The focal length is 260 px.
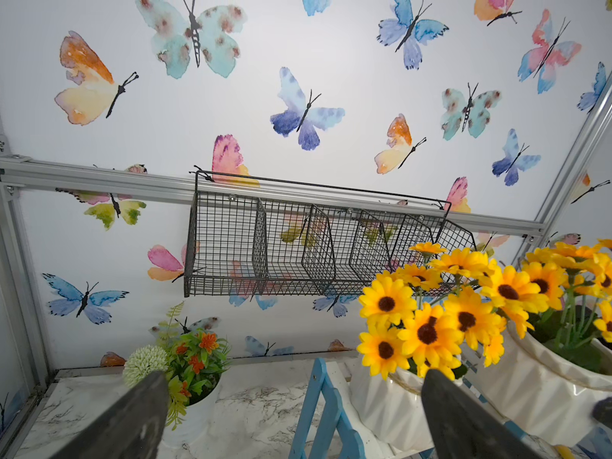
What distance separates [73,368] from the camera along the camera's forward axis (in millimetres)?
519

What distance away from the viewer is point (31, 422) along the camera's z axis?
1.351 feet

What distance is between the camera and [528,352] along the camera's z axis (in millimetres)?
249

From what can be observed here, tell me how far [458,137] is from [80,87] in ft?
2.338

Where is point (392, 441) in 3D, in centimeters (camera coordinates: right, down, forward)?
(7.9, 18.5, 24.2)

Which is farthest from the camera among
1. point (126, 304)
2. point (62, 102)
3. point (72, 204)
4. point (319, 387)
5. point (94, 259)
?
point (126, 304)

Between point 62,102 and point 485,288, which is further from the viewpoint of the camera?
point 62,102

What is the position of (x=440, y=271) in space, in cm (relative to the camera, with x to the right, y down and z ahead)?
(11.1, 3.3, 22.1)

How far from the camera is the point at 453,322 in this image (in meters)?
0.175

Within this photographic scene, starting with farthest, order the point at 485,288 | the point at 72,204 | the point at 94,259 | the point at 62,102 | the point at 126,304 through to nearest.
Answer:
the point at 126,304 > the point at 94,259 > the point at 72,204 > the point at 62,102 > the point at 485,288

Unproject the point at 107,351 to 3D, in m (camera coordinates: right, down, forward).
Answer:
(-0.436, 0.250, 0.531)

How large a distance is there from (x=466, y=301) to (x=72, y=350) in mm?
710

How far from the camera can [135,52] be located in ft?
1.219

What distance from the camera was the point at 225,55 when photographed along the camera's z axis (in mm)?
407

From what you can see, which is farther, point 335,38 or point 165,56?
point 335,38

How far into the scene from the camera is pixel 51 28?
33.5 cm

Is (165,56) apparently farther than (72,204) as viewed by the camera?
No

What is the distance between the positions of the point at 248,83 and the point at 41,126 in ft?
1.054

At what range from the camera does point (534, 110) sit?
2.072ft

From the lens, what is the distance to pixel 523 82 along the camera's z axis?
0.595 metres

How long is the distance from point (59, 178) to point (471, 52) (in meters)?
0.769

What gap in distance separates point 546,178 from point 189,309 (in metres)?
0.957

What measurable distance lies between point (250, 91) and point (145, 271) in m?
0.382
